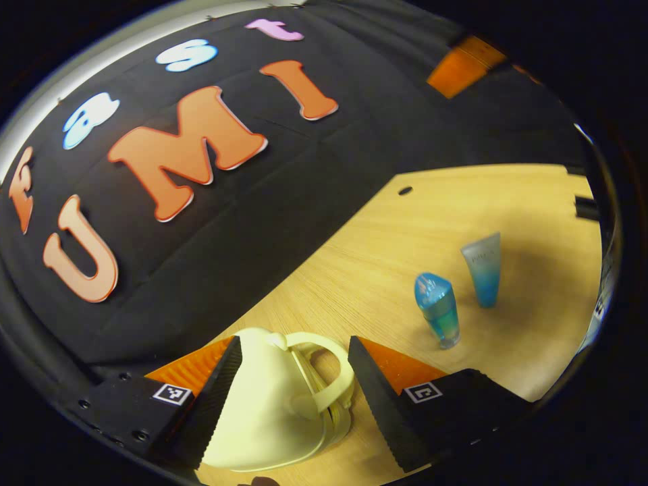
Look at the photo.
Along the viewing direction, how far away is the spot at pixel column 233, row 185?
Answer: About 58.9 cm.
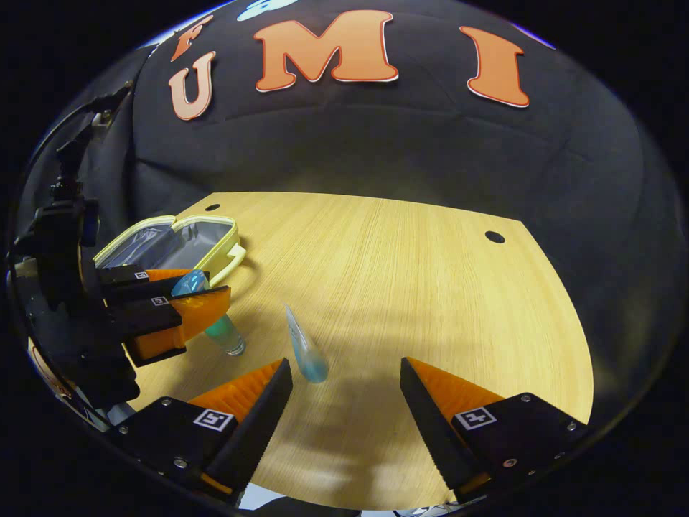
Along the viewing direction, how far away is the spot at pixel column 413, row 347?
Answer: About 27.4 cm.
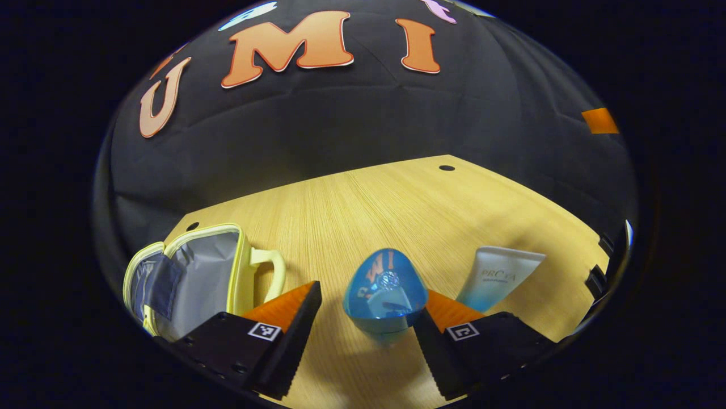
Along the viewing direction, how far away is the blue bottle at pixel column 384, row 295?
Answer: About 9.8 cm.
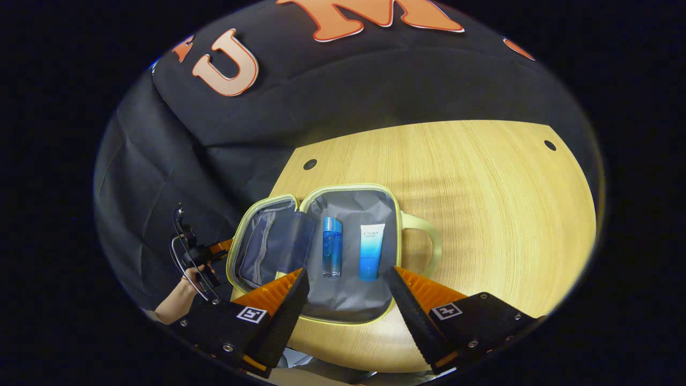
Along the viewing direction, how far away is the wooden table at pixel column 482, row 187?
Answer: About 29.2 cm.
